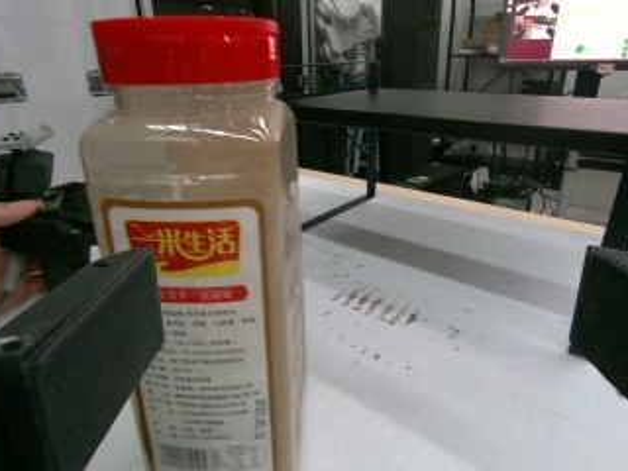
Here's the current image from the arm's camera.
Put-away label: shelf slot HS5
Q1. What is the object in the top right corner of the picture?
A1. A monitor screen

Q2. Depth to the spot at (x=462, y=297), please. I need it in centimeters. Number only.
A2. 35.6

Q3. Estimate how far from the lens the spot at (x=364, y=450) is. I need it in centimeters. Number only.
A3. 22.5

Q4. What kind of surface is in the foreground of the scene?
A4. A white tabletop

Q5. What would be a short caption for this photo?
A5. Red-capped seasoning jar between gripper jaws

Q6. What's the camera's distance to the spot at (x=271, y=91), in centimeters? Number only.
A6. 15.8

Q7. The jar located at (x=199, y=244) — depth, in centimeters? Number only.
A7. 14.4

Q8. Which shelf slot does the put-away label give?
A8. HS5

